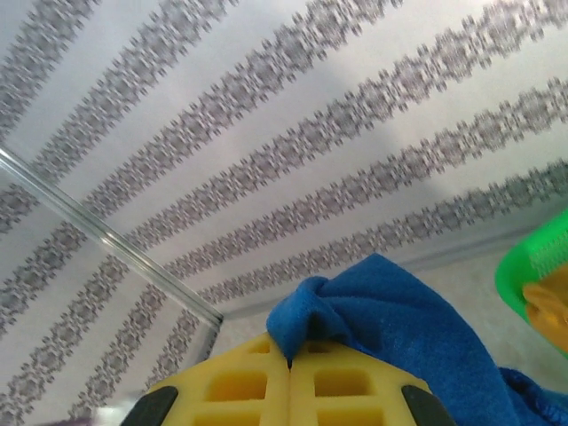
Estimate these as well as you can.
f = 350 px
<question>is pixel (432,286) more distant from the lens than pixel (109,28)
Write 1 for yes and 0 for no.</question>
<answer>1</answer>
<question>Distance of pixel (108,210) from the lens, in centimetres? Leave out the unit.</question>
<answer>87.2</answer>
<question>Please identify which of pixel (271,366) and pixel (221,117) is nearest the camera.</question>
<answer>pixel (271,366)</answer>
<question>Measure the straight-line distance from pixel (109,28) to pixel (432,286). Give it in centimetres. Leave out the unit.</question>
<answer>71.7</answer>
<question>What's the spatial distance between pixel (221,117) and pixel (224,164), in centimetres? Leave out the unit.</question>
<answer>10.2</answer>
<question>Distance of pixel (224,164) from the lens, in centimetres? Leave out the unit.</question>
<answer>69.5</answer>
